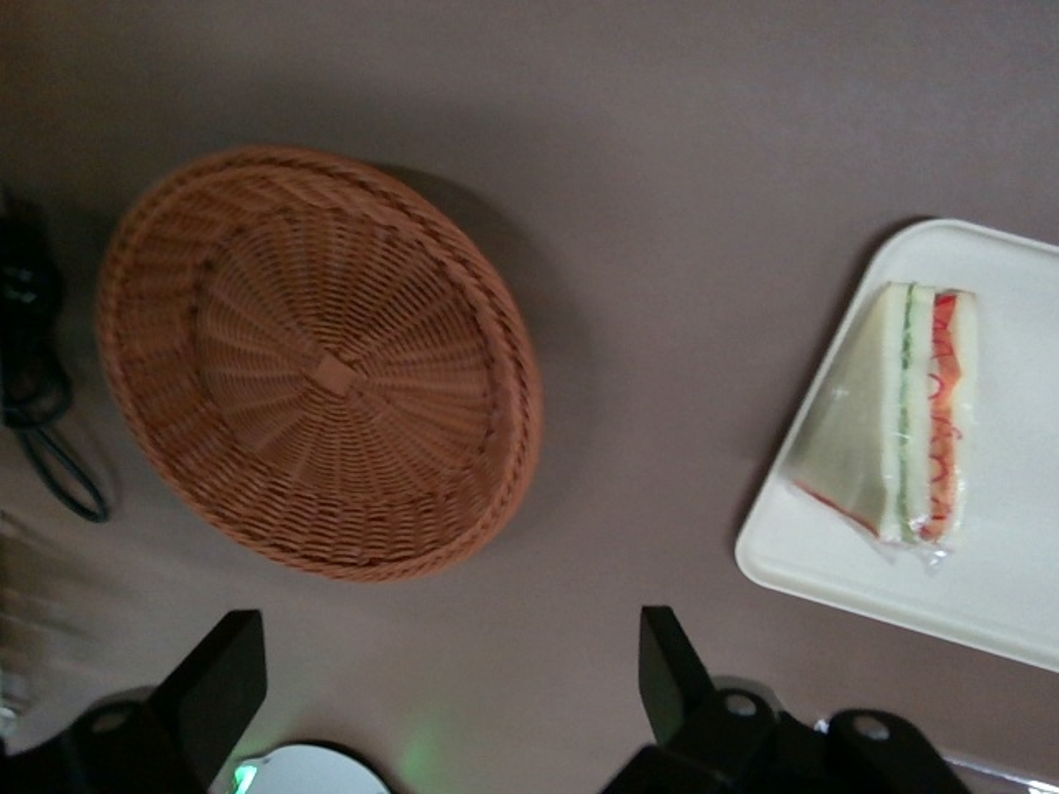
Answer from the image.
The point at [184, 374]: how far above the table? 22 mm
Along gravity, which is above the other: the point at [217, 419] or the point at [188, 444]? The point at [188, 444]
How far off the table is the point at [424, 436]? 16 mm
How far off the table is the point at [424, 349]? 19 mm
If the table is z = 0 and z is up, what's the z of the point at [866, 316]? 0 mm
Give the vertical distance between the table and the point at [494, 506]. 60 mm
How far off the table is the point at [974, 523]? 0 mm
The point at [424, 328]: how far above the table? 20 mm
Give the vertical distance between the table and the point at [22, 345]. 24 mm
